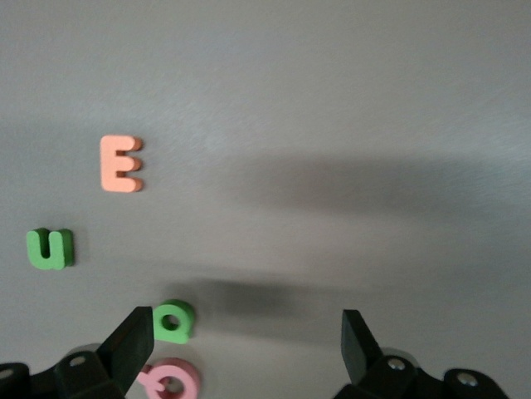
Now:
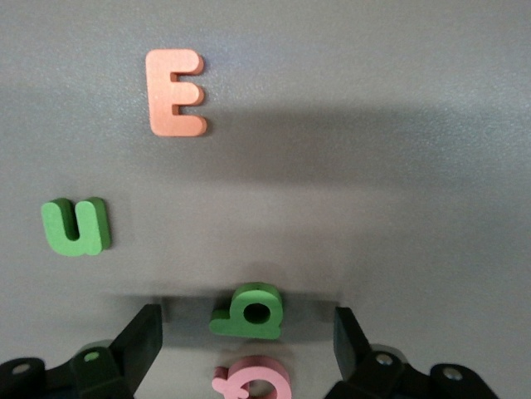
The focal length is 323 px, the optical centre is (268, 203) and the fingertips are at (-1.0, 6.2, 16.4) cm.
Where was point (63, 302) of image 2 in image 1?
[36, 304]
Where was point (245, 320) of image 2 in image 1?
[162, 326]
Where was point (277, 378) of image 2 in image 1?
[185, 376]
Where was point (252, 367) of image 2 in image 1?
[167, 366]
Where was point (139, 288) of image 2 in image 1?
[92, 297]
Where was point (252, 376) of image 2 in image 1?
[167, 373]
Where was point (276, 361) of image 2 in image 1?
[186, 362]
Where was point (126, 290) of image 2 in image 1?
[82, 298]
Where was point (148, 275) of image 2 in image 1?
[98, 287]
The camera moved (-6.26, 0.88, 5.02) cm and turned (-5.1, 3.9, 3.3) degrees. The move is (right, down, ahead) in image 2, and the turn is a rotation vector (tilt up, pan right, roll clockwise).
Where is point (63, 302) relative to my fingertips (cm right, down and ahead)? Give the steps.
In image 1: (36, 304)
Lens distortion: small
Without the rotation = (36, 304) rotated by (5.1, -3.9, -3.3) degrees = (13, 292)
Parallax in x = 13 - 63 = -50 px
Pixels from centre = 13 - 268 = -255 px
Depth = (focal length * move right - pixels from centre * move ahead) / parallax = (323 * (-6.26) - (-255) * 5.02) / (-50) = (-2021.98 - (-1280.1)) / (-50) = -741.88 / (-50) = 14.8 cm
Right of the camera = (x - centre x) * depth / focal length = (63 - 268) * 14.8 / 323 = -9.4 cm
Down from the camera = (y - centre y) * depth / focal length = (302 - 203) * 14.8 / 323 = 4.5 cm
From the fingertips = (right, down, depth) - fingertips = (-9.4, 4.5, 14.8) - (-1.0, 6.2, 16.4) = (-8.4, -1.7, -1.6) cm
Between the fingers? no
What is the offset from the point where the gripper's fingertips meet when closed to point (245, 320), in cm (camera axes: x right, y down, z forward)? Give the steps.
In image 1: (162, 326)
Lens distortion: small
Without the rotation = (162, 326) rotated by (5.1, -3.9, -3.3) degrees = (147, 303)
Parallax in x = 147 - 245 = -98 px
Pixels from centre = 147 - 268 = -121 px
Depth = (focal length * move right - pixels from centre * move ahead) / parallax = (323 * (-6.26) - (-121) * 5.02) / (-98) = (-2021.98 - (-607.42)) / (-98) = -1414.56 / (-98) = 14.4 cm
Right of the camera = (x - centre x) * depth / focal length = (245 - 268) * 14.4 / 323 = -1.0 cm
Down from the camera = (y - centre y) * depth / focal length = (320 - 203) * 14.4 / 323 = 5.2 cm
From the fingertips = (right, down, depth) - fingertips = (-1.0, 5.2, 14.4) - (-1.0, 6.2, 16.4) = (0.0, -1.0, -2.0) cm
Between the fingers? maybe
